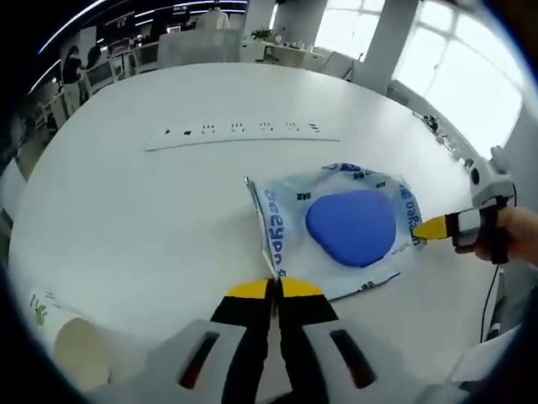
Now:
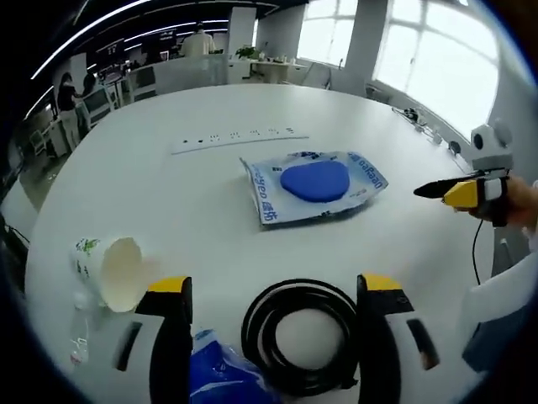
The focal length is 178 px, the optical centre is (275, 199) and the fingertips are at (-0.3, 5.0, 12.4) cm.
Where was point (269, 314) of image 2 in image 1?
out of view
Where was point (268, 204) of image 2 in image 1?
[284, 272]
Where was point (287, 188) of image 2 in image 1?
[314, 237]
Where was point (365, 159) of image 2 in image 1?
[414, 200]
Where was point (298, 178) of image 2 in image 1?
[332, 219]
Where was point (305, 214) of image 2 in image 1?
[340, 288]
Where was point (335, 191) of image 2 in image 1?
[382, 247]
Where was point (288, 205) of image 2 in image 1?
[315, 273]
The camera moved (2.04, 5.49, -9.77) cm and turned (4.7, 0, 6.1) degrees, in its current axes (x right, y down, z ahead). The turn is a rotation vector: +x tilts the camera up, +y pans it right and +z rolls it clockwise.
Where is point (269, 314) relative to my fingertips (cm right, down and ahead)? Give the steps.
Same point in image 1: out of view, so can't triangulate
Depth by eye ~ 13.4 cm
Right of the camera ~ -0.5 cm
Down from the camera ~ 10.1 cm
From the fingertips = (right, down, depth) - fingertips = (-0.5, 10.1, 13.4) - (-0.3, 5.0, 12.4) = (-0.2, 5.1, 1.0) cm
Between the fingers? no
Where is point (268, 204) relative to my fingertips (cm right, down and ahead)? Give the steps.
Same point in image 1: (284, 272)
Lens distortion: small
With the camera's turn undone = (284, 272) rotated by (-4.7, 0, -6.1) degrees = (293, 288)
Disparity in y = 288 - 204 = 84 px
Pixels from centre = 288 - 199 = 89 px
Depth = (focal length * move down - pixels from centre * move ahead) / disparity = (178 * 5.49 - 89 * (-9.77)) / 84 = (977.22 - (-869.53)) / 84 = 1846.75 / 84 = 22.0 cm
Right of the camera = (x - centre x) * depth / focal length = (268 - 275) * 22.0 / 178 = -0.9 cm
Down from the camera = (y - centre y) * depth / focal length = (204 - 199) * 22.0 / 178 = 0.6 cm
From the fingertips = (right, down, depth) - fingertips = (-0.9, 0.6, 22.0) - (-0.3, 5.0, 12.4) = (-0.6, -4.4, 9.6) cm
Between the fingers? no
